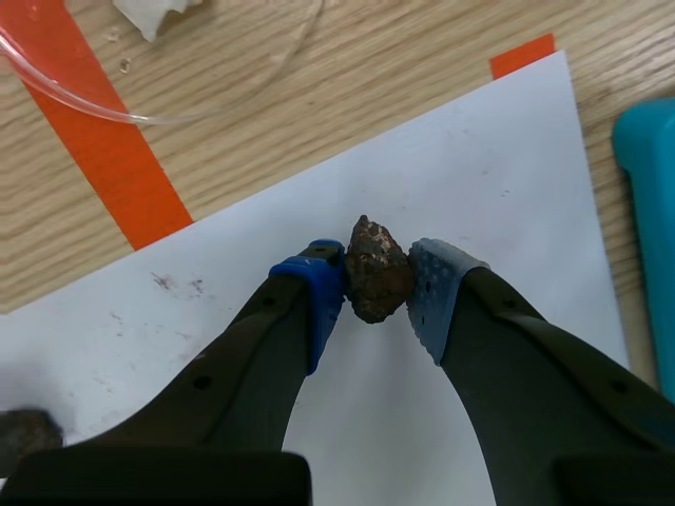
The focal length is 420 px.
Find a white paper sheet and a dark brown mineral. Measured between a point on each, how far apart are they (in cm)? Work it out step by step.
White paper sheet: at (483, 174), depth ≈ 12.8 cm
Dark brown mineral: at (381, 285), depth ≈ 13.1 cm
Offset across the image ≈ 4.6 cm
Depth offset = 13.1 - 12.8 = 0.3 cm
Total distance = sqrt(offset across the image^2 + depth offset^2) = sqrt(4.6^2 + 0.3^2) = 4.6 cm
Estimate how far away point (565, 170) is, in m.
0.130
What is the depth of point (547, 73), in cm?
11.9
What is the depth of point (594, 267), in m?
0.143
